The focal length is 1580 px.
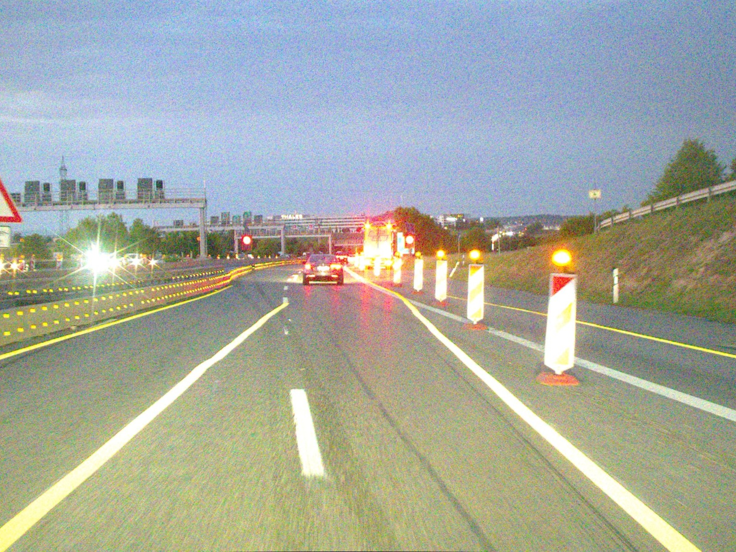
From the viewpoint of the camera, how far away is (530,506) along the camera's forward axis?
30.6ft

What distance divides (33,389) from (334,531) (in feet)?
29.4

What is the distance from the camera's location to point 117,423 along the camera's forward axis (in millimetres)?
13447

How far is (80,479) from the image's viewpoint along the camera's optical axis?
1023cm

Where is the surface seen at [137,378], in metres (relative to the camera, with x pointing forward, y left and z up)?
(18.24, 2.67, -1.18)

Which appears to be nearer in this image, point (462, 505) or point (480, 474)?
point (462, 505)

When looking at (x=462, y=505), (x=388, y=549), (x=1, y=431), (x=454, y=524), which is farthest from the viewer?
(x=1, y=431)

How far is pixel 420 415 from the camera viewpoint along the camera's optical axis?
14.4 meters

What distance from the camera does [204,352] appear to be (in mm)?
22967

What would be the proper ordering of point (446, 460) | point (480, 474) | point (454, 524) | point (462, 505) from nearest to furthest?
point (454, 524)
point (462, 505)
point (480, 474)
point (446, 460)

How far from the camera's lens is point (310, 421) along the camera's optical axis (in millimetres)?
13793

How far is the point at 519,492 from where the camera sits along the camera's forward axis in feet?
32.7

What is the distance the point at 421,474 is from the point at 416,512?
58.7 inches

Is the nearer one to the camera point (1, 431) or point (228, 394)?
point (1, 431)

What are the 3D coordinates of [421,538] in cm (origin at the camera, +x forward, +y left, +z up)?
(824, -28, -136)

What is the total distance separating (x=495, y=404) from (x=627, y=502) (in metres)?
5.94

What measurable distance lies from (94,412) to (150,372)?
465 cm

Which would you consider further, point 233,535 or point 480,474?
point 480,474

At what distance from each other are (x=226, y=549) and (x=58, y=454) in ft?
12.7

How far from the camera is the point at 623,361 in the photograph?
21.4 metres

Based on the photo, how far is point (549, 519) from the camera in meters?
8.90

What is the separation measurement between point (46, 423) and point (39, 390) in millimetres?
3049

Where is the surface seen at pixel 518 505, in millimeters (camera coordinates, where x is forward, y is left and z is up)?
(9409, -898, -1360)
